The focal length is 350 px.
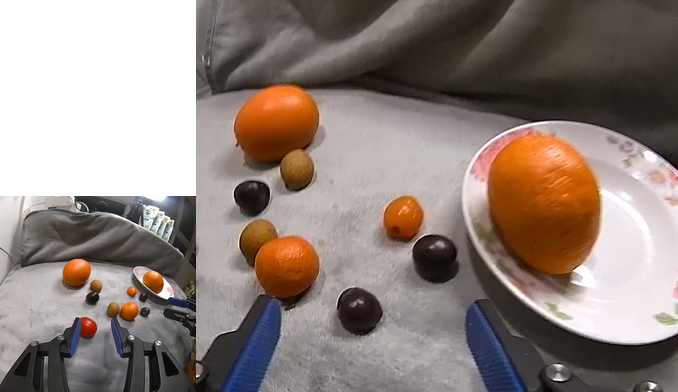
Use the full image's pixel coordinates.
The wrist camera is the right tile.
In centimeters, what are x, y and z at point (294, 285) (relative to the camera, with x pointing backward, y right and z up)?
(-16.5, -7.4, -4.7)

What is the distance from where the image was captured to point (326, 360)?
14.9 cm

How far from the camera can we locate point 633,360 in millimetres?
149

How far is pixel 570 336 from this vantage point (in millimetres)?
163

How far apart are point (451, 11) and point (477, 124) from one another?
10.5cm

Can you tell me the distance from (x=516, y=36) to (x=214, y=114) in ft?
1.13

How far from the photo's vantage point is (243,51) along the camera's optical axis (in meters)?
0.36

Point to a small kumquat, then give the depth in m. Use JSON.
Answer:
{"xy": [402, 215], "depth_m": 0.205}

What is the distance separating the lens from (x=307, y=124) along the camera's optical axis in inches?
10.54

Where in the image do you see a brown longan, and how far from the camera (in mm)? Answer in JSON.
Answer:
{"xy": [257, 239], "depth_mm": 185}

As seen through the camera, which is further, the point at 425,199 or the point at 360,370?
the point at 425,199

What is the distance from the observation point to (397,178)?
25.5 cm

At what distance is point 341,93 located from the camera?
1.167 feet

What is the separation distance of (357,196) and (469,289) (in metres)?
0.10

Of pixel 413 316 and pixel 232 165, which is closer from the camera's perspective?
pixel 413 316

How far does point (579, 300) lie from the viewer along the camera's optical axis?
0.555 ft

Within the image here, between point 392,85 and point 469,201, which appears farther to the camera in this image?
point 392,85

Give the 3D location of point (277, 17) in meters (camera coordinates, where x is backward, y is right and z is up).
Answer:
(-0.349, -0.183, 0.225)

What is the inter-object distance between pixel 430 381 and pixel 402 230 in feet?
0.30
